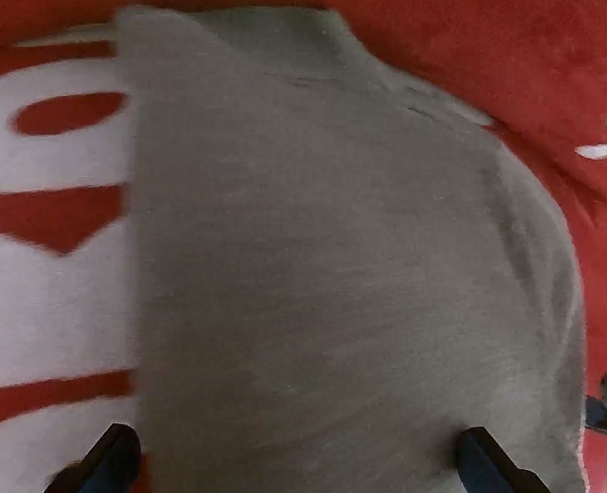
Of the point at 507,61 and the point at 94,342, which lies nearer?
the point at 94,342

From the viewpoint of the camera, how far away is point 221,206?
0.418 feet

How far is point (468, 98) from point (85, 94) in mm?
195

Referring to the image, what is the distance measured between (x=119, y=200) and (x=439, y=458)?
0.14 meters

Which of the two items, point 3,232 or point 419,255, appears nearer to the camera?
point 3,232

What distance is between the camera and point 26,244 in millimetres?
103

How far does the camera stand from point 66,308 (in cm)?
10.4

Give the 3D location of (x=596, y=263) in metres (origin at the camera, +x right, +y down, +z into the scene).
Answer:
(0.291, 0.001, 0.297)

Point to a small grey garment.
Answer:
(330, 292)

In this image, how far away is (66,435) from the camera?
0.09 meters

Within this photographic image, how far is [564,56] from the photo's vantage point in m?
0.14

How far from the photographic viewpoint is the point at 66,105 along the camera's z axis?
120mm

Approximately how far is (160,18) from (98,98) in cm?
4.4

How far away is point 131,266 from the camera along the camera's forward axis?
0.387 feet

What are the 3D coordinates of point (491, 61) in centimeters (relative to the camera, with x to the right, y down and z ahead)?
(9.2, -9.7, 15.7)

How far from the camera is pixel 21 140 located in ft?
0.36

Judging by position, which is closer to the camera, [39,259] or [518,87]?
[39,259]
